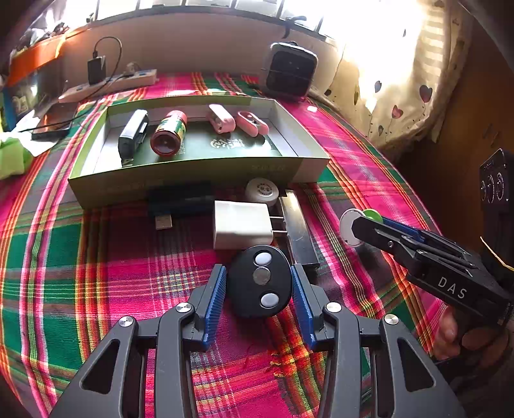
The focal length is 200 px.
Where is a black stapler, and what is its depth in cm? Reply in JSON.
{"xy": [133, 135], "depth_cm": 15.6}
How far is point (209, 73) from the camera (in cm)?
43.6
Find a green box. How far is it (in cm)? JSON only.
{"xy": [193, 180], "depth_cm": 14.9}
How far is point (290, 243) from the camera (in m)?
0.147
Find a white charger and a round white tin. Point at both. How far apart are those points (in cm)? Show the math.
White charger: pixel (241, 230), depth ≈ 12.9 cm
Round white tin: pixel (262, 191), depth ≈ 15.7 cm
Gap in the image plane ≈ 3.2 cm
Depth gap = 15.7 - 12.9 = 2.8 cm
Distance = √(gap in the image plane² + depth gap²) = √(3.2² + 2.8²) = 4.3 cm
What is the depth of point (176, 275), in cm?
11.9
